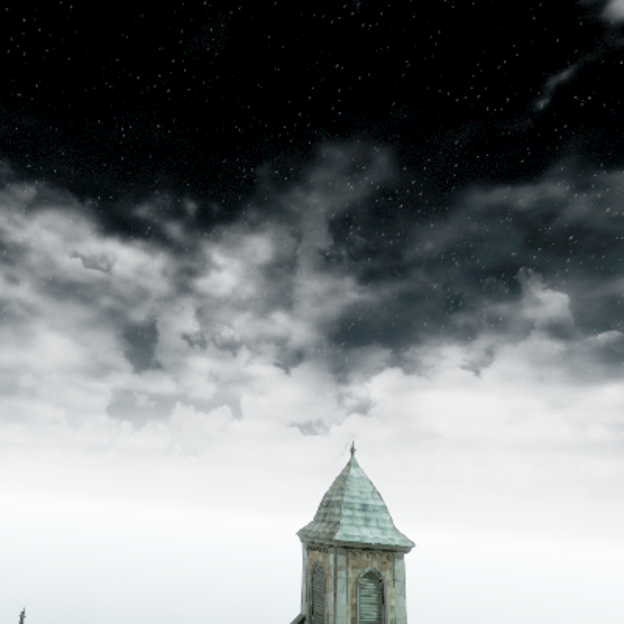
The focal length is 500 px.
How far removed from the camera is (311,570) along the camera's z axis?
32486 mm

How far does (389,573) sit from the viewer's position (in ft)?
103

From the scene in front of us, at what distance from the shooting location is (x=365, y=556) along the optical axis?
31065 mm

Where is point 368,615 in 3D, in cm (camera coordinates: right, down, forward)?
(318, 1937, 2985)

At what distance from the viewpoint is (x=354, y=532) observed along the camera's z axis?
3125 cm

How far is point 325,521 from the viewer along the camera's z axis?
3334 cm

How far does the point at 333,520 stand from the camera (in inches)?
1281

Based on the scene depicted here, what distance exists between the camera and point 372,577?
101ft

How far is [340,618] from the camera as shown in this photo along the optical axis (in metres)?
29.0

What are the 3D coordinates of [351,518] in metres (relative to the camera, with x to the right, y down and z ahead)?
(2.28, 14.48, 32.06)

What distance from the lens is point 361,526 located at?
31.9 metres
